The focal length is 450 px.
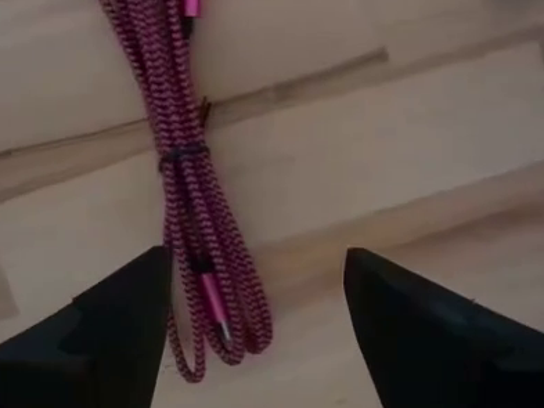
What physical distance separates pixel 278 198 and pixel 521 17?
0.339ft

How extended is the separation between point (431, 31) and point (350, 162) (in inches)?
2.06

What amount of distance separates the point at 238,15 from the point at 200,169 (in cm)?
5.5

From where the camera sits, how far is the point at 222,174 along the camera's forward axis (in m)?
0.159

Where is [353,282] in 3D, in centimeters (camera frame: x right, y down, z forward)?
(1.8, 1.7, 10.2)

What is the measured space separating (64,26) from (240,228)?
0.095 meters

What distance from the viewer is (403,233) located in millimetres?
167

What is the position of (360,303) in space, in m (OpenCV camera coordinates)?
(0.019, 0.021, 0.099)

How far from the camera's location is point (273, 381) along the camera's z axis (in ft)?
0.562

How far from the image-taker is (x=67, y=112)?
0.152 metres

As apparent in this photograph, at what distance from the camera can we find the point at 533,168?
0.169 m

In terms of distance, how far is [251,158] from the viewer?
159 mm

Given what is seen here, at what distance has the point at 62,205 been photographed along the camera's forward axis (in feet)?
0.512

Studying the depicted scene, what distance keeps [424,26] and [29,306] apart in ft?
0.572

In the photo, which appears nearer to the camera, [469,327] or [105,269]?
[469,327]

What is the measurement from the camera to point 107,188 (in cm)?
15.7

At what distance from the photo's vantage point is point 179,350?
0.161m

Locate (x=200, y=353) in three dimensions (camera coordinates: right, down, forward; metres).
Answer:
(-0.026, 0.053, 0.157)

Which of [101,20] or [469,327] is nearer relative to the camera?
[469,327]

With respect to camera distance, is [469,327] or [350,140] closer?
[469,327]

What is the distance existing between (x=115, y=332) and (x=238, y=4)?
0.125 metres
